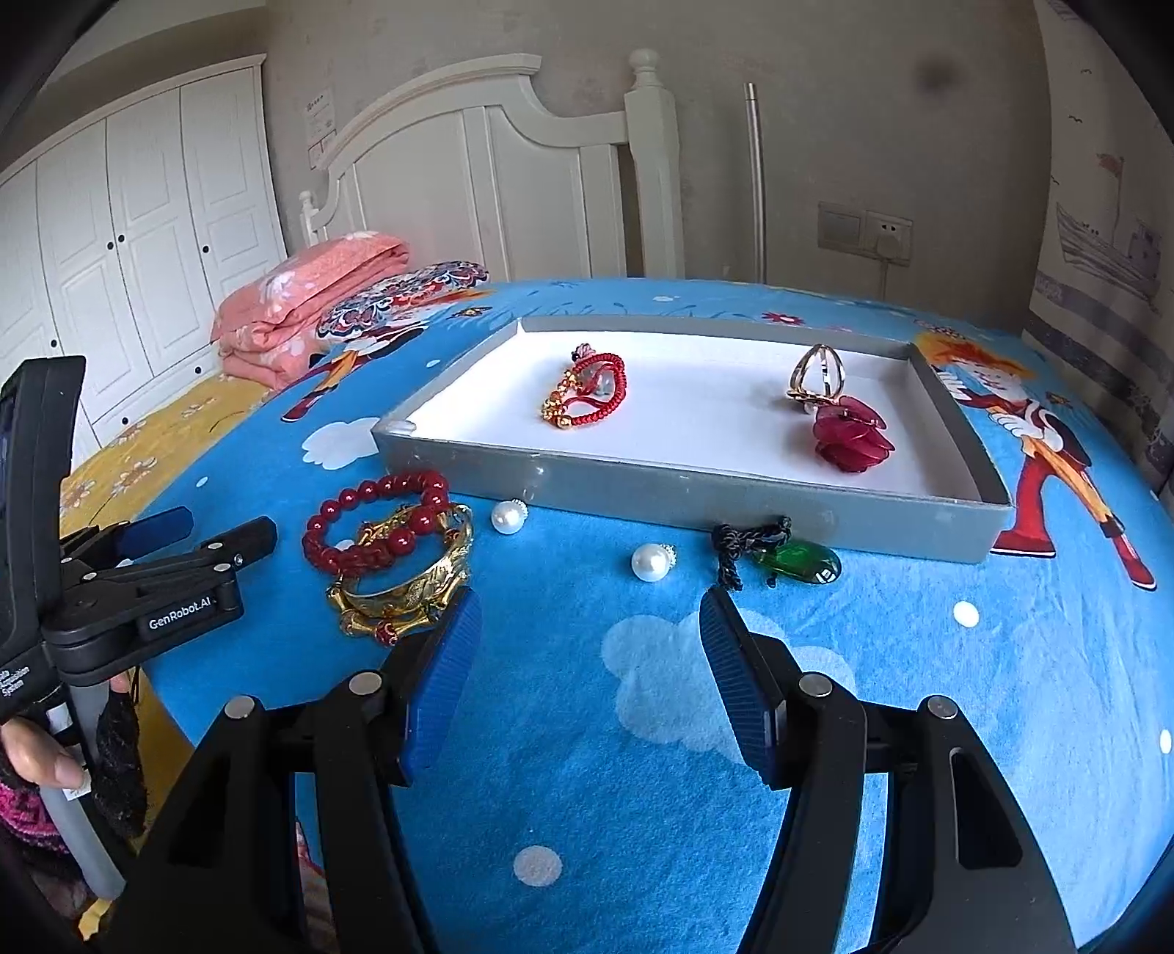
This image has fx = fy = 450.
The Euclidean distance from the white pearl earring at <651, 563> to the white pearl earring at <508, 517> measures 63 mm.
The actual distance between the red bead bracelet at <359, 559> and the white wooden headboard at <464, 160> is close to 1106 mm.
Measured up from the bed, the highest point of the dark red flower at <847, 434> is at 26 mm.
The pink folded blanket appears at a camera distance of 866 mm.
